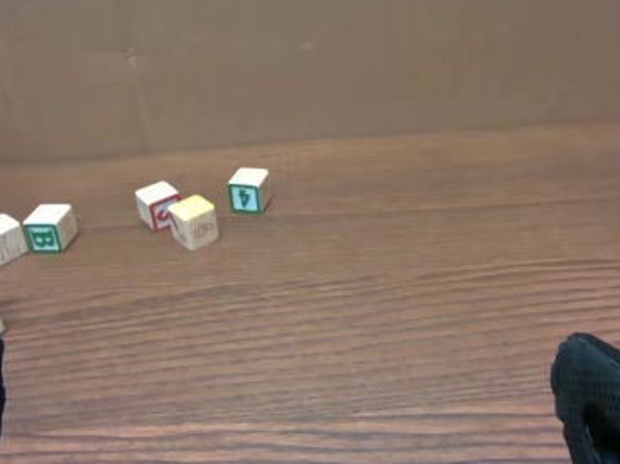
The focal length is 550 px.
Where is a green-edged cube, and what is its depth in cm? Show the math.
Location: (250, 183)
Edges: (250, 169), (250, 213)
Apparent size = 213 - 169 = 44 px
True size ~ 4.0 cm
Depth = focal length * true size / apparent size = 550 * 4.0 / 44 = 50.0 cm
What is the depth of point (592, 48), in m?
0.592
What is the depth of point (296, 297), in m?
0.390
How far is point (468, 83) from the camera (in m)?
0.610
